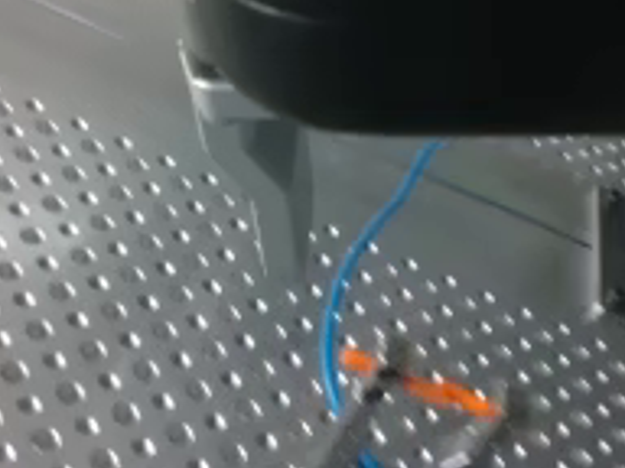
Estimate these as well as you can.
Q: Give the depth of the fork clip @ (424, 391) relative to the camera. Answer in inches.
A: About 16.1 in
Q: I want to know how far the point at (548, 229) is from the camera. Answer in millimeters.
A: About 518 mm
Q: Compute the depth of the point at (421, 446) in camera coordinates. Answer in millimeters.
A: About 390 mm
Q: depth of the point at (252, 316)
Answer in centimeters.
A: About 40.6 cm
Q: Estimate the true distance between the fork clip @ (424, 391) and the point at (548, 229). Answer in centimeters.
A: About 15.1 cm
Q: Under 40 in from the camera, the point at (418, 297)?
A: Yes
